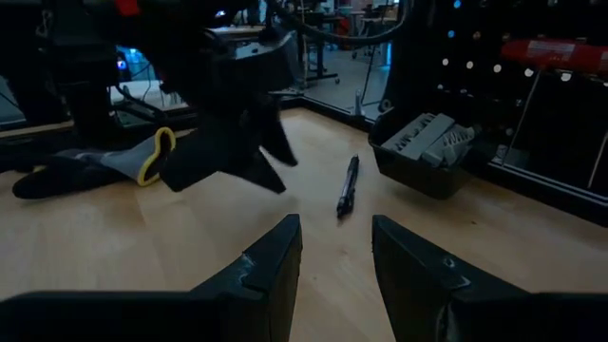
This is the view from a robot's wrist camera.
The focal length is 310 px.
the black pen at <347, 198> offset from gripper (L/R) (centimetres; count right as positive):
3.1
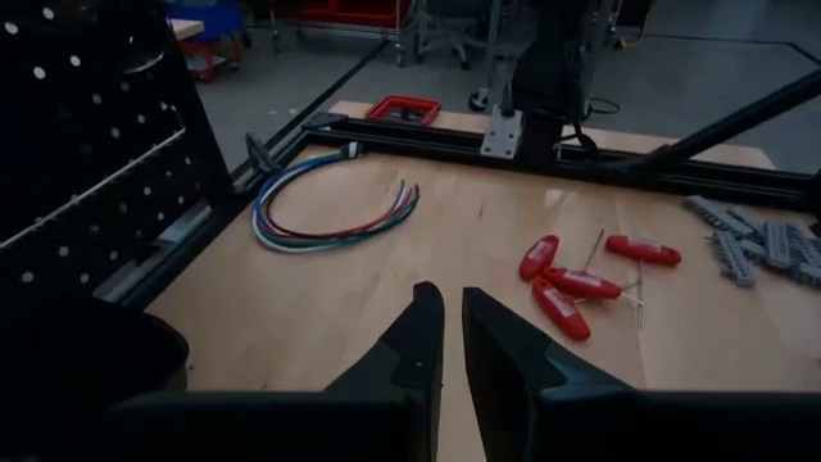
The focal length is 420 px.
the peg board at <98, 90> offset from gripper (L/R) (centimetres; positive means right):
-28.8
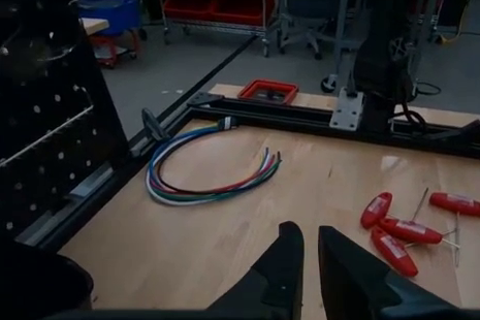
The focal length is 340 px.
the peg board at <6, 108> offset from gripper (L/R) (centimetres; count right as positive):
-30.1
